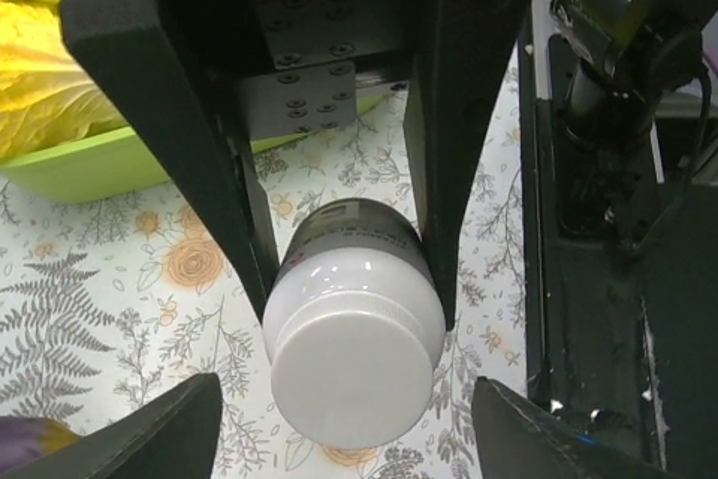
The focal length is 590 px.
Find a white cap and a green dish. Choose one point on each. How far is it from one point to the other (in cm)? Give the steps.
White cap: at (358, 351), depth ≈ 13.6 cm
Green dish: at (102, 165), depth ≈ 40.1 cm
Gap across the image ≈ 20.7 cm
Depth gap = 40.1 − 13.6 = 26.5 cm
Straight-line distance = √(gap across the image² + depth gap²) = √(20.7² + 26.5²) = 33.6 cm
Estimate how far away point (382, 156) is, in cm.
45.3
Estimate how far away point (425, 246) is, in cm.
18.3
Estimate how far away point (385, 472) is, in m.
0.350
